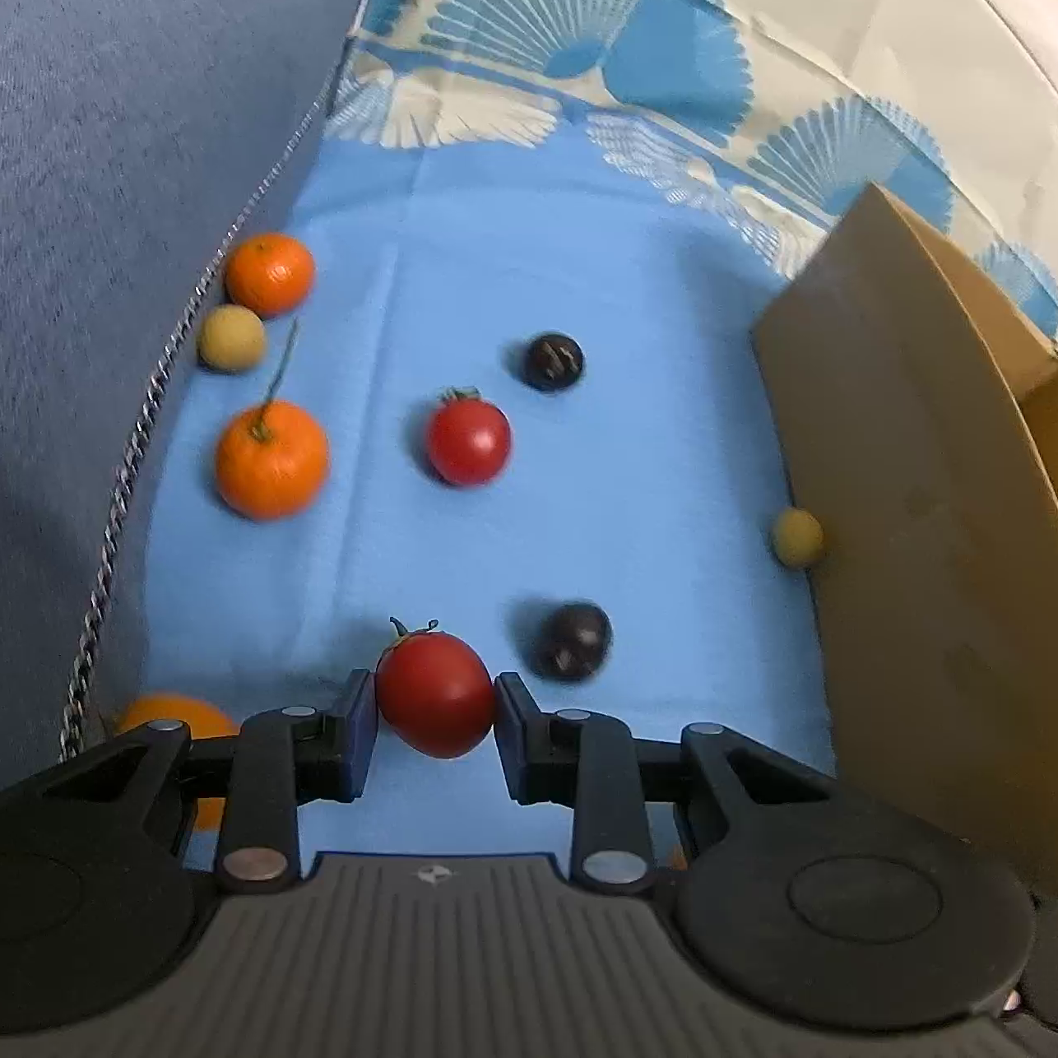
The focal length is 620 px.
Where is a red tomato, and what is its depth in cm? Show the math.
Pixel: (435, 689)
Opposite edges: (417, 750), (453, 635)
Size in the image = √((453 − 417)² + (750 − 635)²) = 121 px
Physical size ≈ 3.0 cm
Distance from the camera = focal length × physical size / size in the image = 620 × 3.0 / 121 = 15.4 cm
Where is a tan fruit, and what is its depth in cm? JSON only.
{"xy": [230, 339], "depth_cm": 22.1}
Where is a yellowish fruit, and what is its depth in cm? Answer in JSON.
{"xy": [796, 537], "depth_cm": 25.1}
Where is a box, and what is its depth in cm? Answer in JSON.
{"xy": [950, 524], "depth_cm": 19.2}
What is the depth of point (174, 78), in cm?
12.4
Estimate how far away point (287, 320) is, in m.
0.25
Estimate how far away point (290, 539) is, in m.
0.21
